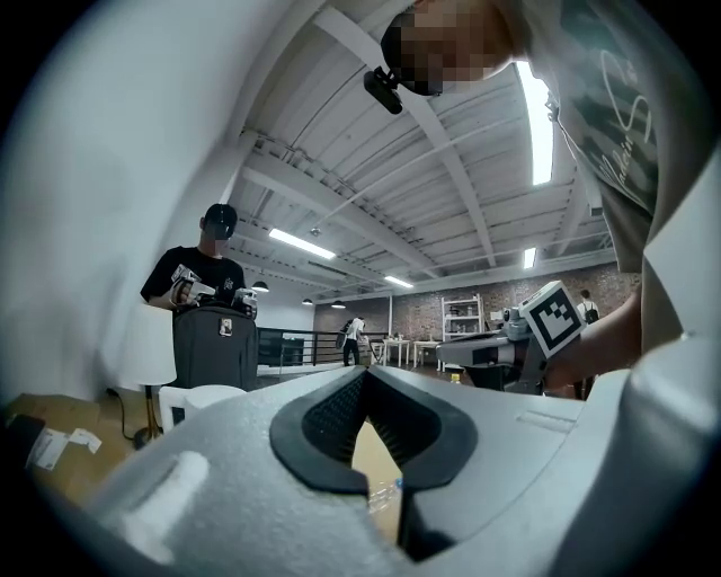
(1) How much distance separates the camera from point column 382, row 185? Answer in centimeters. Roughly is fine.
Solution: 219 centimeters
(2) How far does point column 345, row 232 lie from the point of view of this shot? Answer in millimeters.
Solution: 3444 millimeters
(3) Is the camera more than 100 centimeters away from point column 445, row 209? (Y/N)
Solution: Y
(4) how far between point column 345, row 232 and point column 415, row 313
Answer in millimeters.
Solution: 3450 millimeters
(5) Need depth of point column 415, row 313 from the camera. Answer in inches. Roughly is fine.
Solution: 209 inches
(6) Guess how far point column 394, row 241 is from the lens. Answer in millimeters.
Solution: 3294 millimeters
